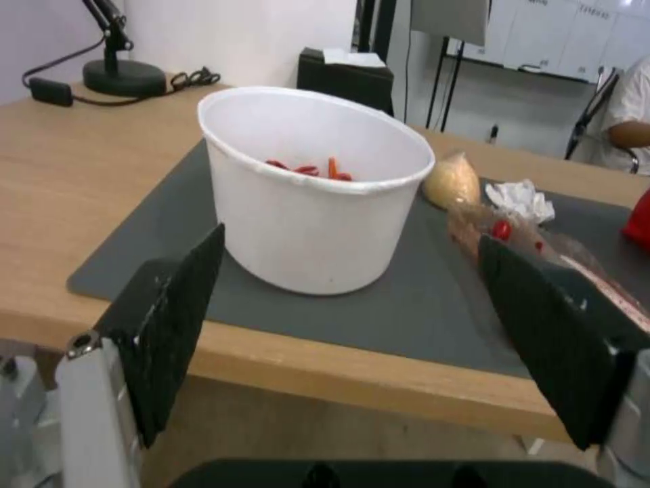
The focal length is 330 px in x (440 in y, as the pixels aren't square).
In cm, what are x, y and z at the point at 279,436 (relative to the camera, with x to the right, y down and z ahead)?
(-14.2, 46.5, 104.6)

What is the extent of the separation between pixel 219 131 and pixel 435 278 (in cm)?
24.9

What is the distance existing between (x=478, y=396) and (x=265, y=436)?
933 millimetres

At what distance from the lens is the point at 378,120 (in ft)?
1.289

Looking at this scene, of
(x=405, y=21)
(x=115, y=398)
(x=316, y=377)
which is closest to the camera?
(x=115, y=398)

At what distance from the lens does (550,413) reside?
0.794ft

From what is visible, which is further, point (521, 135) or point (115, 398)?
point (521, 135)

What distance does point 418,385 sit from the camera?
0.242 m

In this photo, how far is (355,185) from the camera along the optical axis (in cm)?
22.8

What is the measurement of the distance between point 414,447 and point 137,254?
3.444ft

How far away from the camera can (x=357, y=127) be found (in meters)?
0.409

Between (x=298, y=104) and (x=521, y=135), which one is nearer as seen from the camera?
(x=298, y=104)

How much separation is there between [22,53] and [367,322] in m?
0.879

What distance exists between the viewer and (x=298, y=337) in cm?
25.4

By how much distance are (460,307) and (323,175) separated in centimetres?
20.6

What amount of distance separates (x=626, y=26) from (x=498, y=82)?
37.82 inches

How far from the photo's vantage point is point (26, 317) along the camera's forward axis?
23.4 centimetres

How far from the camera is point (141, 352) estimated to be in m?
0.075

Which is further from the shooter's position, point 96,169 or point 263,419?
point 263,419

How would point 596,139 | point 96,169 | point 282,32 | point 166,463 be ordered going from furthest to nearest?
point 596,139 > point 166,463 > point 282,32 > point 96,169

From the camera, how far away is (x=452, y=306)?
1.023 ft

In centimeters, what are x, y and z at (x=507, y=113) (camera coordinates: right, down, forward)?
(165.4, -87.1, 295.4)

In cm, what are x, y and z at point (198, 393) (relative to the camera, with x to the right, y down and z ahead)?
(-42.7, 38.6, 111.1)
